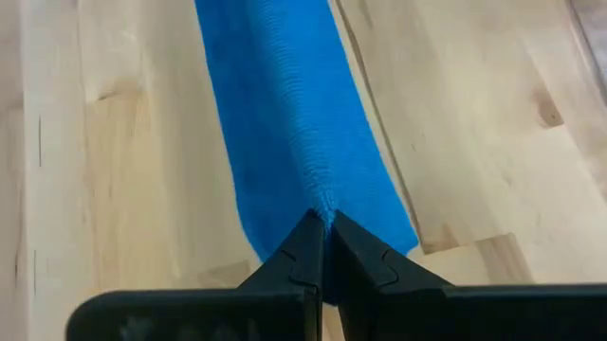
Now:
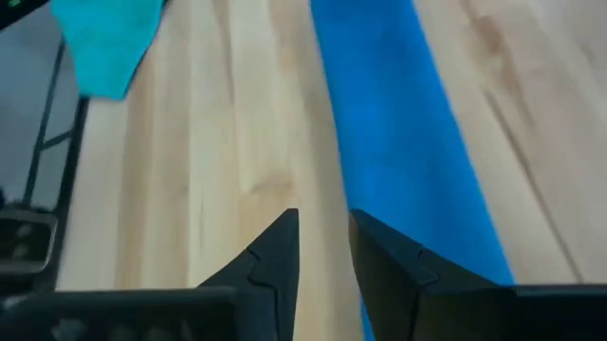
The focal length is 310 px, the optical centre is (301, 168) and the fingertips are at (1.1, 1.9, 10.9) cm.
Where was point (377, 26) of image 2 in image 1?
out of view
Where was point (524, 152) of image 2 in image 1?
[360, 52]
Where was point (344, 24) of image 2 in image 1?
out of view
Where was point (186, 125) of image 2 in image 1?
[18, 23]
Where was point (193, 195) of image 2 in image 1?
[27, 110]
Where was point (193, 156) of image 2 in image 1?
[27, 65]
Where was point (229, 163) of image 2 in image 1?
[72, 71]
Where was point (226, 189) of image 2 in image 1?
[69, 101]
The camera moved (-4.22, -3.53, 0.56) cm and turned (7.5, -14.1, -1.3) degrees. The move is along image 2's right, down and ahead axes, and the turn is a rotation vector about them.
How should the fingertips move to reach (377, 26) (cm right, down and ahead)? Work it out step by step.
In image 1: out of view, so can't triangulate
Depth ≈ 22.9 cm
Right of the camera = (x − centre x) × depth / focal length = (377 − 301) × 22.9 / 310 = 5.6 cm
Down from the camera = (y − centre y) × depth / focal length = (26 − 168) × 22.9 / 310 = -10.5 cm
From the fingertips = (right, down, depth) − fingertips = (5.6, -10.5, 22.9) − (1.1, 1.9, 10.9) = (4.5, -12.4, 12.0) cm
Would closing now pinch that exact spot? no
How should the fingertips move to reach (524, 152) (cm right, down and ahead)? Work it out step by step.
In image 1: (360, 52)
Lens distortion: small
With the camera's turn undone = (360, 52) rotated by (-7.5, 14.1, 1.3) degrees = (443, 91)
Disparity in x = 443 − 524 = -81 px
Pixels from centre = 443 − 301 = 142 px
Depth = (focal length × move right − pixels from centre × move ahead) / disparity = (310 × (-4.22) − 142 × 0.56) / (-81) = (-1308.2 − 79.52) / (-81) = -1387.72 / (-81) = 17.1 cm
Right of the camera ≈ 12.5 cm
Down from the camera ≈ -0.9 cm
From the fingertips = (right, down, depth) − fingertips = (12.5, -0.9, 17.1) − (1.1, 1.9, 10.9) = (11.4, -2.8, 6.2) cm
Would closing now pinch that exact spot? no
